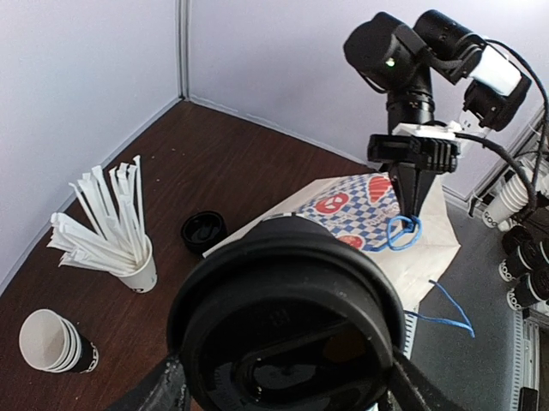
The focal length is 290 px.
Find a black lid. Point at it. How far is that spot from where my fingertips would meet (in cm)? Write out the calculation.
Where the fingertips would meet: at (284, 363), depth ~ 9.3 cm
Black lid: at (204, 229), depth ~ 56.4 cm
Ahead = object depth - fingertip depth = 56.4 - 9.3 = 47.1 cm
Right of the fingertips ~ -15.6 cm
Down from the fingertips ~ -2.3 cm
Distance = sqrt(ahead**2 + right**2 + down**2) = sqrt(47.1**2 + (-15.6)**2 + (-2.3)**2) = 49.7 cm
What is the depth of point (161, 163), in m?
0.687
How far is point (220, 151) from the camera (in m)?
0.745
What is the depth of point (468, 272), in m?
0.638
